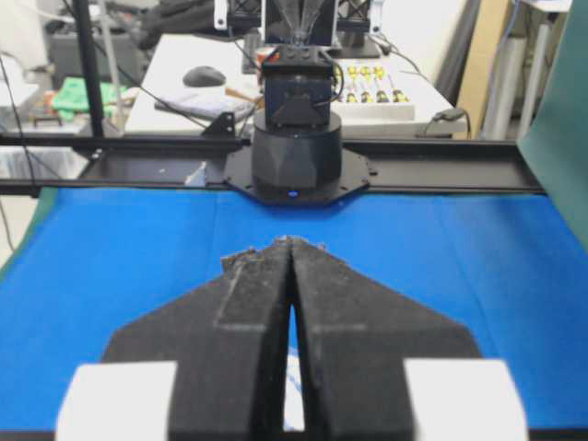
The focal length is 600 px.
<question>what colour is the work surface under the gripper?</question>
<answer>Blue</answer>
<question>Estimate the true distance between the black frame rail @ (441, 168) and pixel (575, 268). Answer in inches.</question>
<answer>10.9</answer>
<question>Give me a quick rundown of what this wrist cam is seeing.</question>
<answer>The gripper's dark fingers with pale pads reach in from the bottom over a blue work surface. A black robot arm base is mounted on a dark frame along the far side. Behind it is a cluttered white table with assorted small items on it.</answer>
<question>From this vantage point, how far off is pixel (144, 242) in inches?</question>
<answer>27.1</answer>
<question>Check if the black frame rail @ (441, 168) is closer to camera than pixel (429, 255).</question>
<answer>No.</answer>
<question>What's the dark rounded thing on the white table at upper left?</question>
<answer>Looks like a computer mouse</answer>
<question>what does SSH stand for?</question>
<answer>Secure Shell</answer>
